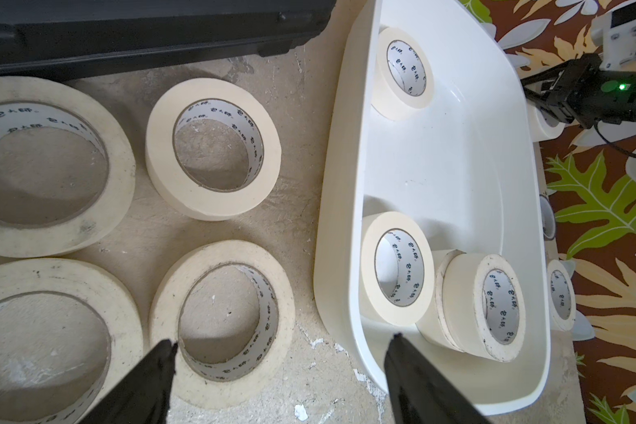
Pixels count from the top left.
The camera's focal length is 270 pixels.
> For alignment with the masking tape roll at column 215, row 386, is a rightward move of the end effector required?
No.
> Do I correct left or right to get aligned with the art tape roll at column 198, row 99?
Left.
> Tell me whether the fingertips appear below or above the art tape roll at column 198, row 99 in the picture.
Below.
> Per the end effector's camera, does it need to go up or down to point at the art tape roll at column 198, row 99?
Up.
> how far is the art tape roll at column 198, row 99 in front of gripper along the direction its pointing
7.2 inches.
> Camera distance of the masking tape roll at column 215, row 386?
7.9 inches.
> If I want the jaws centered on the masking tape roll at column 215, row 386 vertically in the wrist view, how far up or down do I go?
4.6 inches down.
